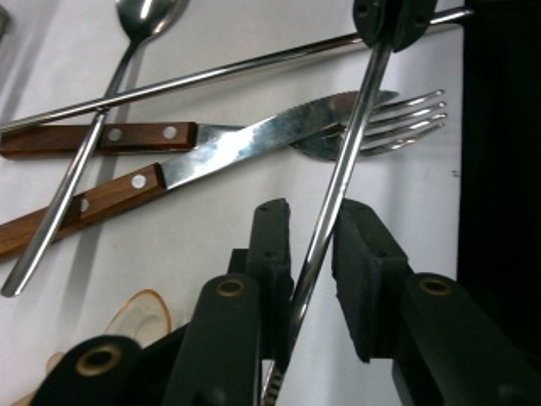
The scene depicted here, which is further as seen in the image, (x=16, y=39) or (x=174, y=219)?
(x=16, y=39)

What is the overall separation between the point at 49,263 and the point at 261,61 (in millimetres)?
133

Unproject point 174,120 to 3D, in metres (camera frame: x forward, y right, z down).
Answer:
(0.178, -0.046, -0.039)

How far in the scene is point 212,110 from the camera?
17.6cm

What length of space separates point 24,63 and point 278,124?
0.494 feet

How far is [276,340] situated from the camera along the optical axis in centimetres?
8.1

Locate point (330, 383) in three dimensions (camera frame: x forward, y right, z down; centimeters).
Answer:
(13.5, 2.2, 6.7)

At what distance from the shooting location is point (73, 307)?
6.26 inches

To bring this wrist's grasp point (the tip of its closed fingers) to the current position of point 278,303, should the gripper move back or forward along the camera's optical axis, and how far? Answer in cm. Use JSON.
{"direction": "back", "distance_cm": 3.5}

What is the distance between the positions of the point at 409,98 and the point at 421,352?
0.407 ft

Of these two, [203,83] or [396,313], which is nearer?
[396,313]

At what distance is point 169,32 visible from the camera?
0.194 m

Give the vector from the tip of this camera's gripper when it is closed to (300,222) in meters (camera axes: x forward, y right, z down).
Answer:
(0.041, 0.000, 0.001)

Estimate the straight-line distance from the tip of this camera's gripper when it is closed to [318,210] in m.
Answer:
0.042

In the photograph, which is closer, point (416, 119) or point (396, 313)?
point (396, 313)

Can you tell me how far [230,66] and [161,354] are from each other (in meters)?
0.141

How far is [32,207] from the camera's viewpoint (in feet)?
0.579

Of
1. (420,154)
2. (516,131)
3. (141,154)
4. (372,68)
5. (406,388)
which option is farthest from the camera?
(516,131)

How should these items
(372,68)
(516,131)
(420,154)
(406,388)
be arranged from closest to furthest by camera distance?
(406,388) → (372,68) → (420,154) → (516,131)

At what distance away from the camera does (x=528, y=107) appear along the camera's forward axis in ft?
0.694

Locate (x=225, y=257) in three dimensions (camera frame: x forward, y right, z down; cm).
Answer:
(15.5, -1.9, 2.3)

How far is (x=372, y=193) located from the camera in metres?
0.153

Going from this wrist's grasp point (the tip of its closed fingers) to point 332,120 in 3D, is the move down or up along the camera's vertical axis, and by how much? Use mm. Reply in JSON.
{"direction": "up", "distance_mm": 43}

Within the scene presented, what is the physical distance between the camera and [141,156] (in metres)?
0.174

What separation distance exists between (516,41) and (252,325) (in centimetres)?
26.8

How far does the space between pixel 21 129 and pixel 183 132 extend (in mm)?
81

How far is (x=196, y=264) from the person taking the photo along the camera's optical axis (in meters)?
0.156
